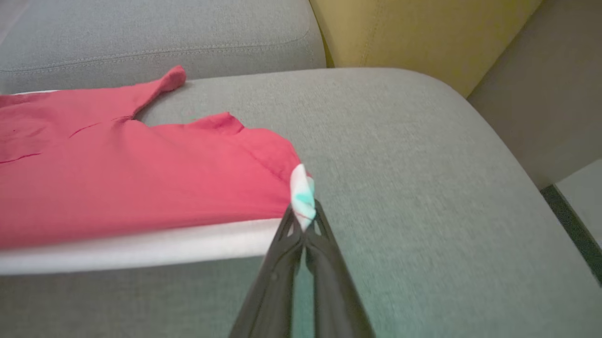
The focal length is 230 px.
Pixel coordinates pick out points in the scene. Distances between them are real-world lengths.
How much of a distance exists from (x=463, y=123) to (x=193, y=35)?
38.9 cm

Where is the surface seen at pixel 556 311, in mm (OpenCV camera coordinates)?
(187, 91, 158)

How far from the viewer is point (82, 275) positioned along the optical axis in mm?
144

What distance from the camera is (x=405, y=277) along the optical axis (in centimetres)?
15.9

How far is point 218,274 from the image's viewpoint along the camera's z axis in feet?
0.493

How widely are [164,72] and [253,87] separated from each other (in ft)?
0.647

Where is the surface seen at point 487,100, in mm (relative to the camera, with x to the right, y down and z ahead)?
(390, -184, 472)

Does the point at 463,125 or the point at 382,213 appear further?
the point at 463,125

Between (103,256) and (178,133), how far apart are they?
0.358ft

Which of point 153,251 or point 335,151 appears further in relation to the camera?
point 335,151

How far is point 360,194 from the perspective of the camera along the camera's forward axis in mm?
188

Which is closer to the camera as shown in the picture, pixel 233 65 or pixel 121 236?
pixel 121 236

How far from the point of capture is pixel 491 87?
1.504 feet

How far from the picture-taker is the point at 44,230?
0.141m

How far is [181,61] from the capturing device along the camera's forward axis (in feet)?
1.138

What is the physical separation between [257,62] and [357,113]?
221mm

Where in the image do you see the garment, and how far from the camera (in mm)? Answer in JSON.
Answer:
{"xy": [117, 173], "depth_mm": 169}

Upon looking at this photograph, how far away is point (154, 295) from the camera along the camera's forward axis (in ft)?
0.467
